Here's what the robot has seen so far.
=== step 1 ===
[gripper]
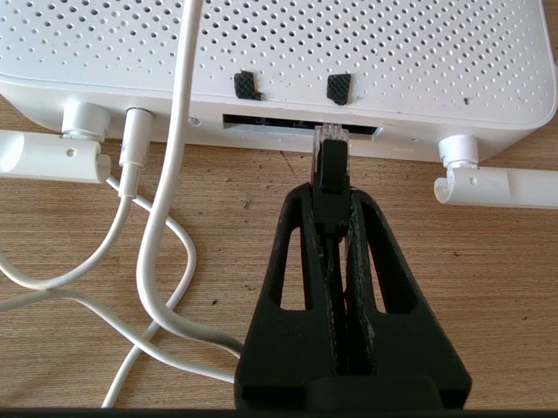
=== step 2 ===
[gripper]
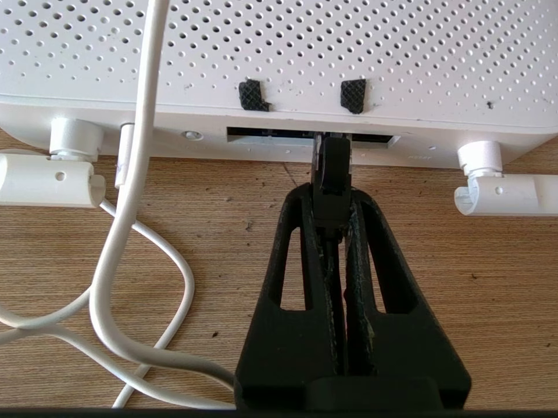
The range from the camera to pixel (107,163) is 0.146 metres.
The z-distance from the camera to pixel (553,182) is 0.134 metres.
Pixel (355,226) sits 0.107 metres from the camera.
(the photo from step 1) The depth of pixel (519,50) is 0.145 metres.
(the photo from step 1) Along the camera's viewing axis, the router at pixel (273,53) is 0.137 metres out.
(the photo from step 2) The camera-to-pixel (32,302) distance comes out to 0.130 metres.
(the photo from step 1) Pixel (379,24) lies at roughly 0.143 metres from the camera.
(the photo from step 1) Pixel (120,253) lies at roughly 0.148 metres from the camera.
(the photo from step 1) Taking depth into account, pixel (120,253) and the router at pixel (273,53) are 0.095 metres apart.
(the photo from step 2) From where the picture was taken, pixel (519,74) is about 0.130 metres away.
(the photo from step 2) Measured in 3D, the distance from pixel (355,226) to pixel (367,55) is 0.061 metres.
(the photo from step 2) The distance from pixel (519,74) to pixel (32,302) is 0.188 metres.
